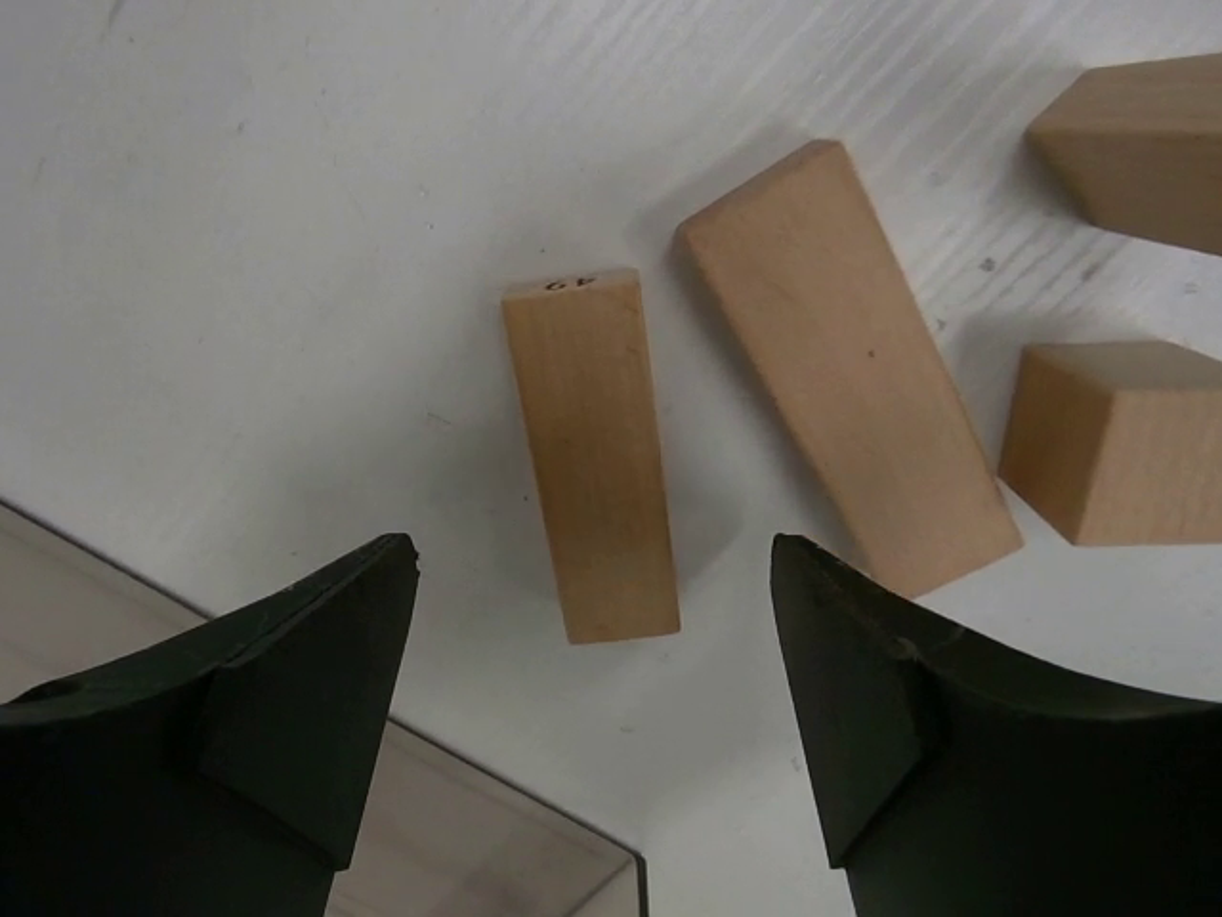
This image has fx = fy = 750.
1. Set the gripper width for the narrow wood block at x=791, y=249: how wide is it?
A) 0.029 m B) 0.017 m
A)
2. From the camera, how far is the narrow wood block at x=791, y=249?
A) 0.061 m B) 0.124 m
B)
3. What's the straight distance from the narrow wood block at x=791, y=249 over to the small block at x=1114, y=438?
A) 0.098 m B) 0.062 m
B)
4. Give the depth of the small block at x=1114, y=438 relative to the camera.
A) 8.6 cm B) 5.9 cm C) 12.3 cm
C)
